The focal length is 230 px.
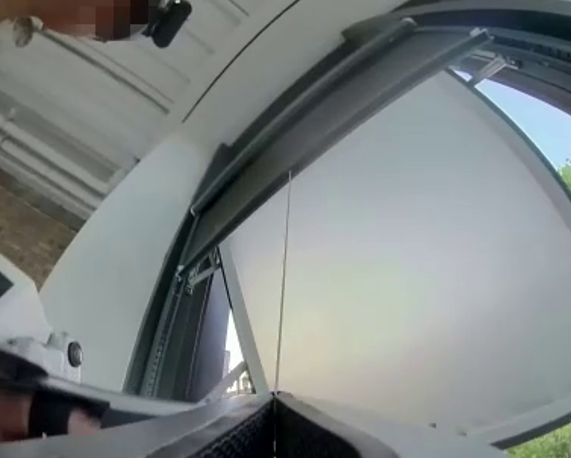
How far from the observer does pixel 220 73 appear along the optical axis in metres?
1.188

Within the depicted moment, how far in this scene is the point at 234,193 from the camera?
66.9cm

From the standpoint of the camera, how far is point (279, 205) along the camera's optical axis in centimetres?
68.7

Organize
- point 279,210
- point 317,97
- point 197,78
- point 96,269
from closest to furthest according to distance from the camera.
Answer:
point 96,269, point 317,97, point 279,210, point 197,78

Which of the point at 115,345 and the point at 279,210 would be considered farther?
the point at 279,210

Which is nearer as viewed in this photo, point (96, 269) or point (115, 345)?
point (115, 345)

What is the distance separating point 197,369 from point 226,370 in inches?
3.67

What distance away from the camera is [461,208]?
382mm

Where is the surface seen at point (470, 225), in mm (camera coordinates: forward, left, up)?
(364, -337, 21)

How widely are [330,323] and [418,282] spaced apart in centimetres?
20.6

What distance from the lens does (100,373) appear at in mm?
326

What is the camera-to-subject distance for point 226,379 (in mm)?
482

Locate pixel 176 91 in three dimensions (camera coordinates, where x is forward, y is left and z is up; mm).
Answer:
(1387, 699, 937)

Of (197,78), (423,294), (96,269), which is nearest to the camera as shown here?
(423,294)

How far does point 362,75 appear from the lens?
517 mm

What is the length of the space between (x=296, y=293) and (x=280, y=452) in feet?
1.597

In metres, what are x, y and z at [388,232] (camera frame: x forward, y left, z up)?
(0.462, -0.214, -0.003)

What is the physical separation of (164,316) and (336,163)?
0.571 metres

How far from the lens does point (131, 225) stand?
61.0 centimetres

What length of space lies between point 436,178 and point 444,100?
0.667 ft

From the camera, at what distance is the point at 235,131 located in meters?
1.325

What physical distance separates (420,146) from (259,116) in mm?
1022

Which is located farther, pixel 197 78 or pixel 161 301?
pixel 197 78
